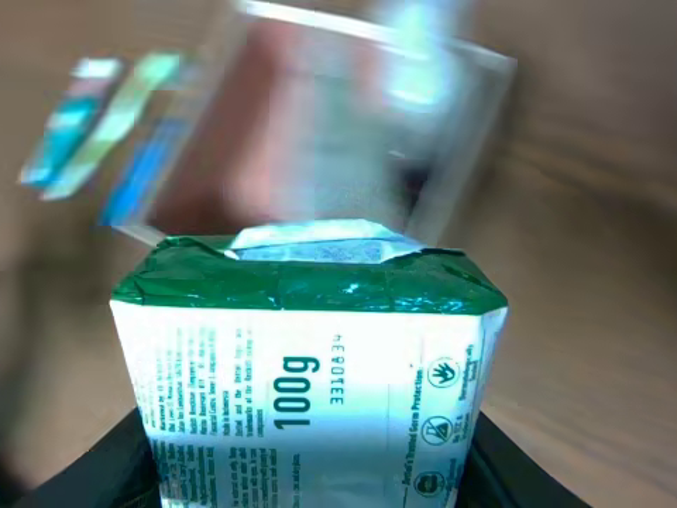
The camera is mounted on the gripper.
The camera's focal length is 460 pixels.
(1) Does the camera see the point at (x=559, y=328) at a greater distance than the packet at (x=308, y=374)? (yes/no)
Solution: Yes
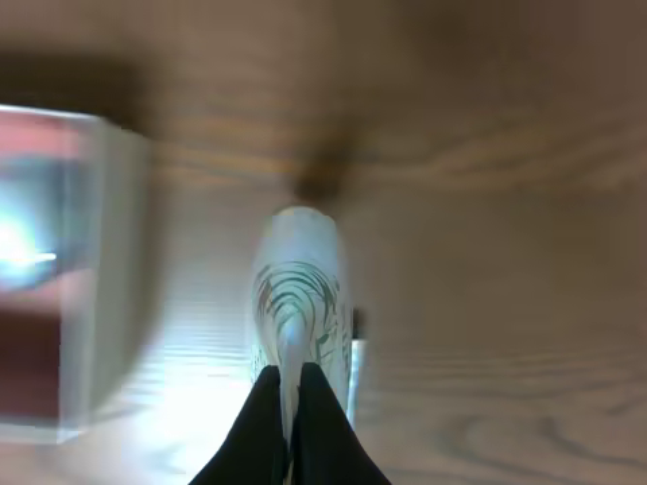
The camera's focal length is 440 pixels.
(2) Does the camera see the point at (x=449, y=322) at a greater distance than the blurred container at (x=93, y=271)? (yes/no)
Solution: Yes
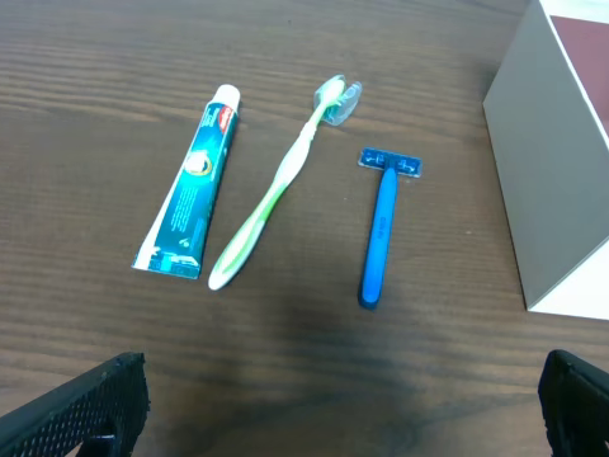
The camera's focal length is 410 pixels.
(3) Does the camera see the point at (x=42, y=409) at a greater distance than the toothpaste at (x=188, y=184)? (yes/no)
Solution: No
